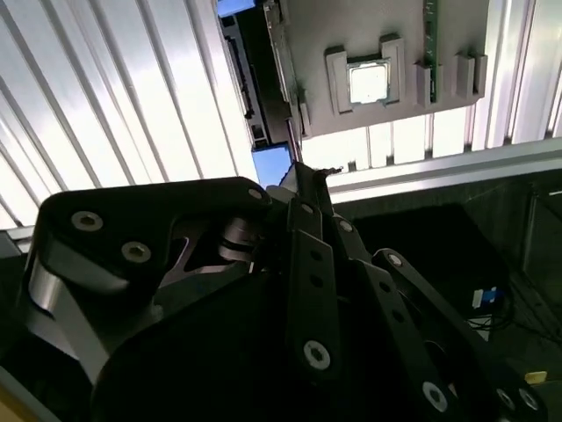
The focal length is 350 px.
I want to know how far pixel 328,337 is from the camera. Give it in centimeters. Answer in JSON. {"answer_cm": 7.0}
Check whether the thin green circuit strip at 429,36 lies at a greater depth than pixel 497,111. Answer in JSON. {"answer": false}
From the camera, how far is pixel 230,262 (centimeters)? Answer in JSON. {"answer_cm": 11.0}
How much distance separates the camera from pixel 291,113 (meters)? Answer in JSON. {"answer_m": 0.184}
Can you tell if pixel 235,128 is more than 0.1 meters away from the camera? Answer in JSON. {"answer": true}
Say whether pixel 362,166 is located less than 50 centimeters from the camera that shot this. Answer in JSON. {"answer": true}
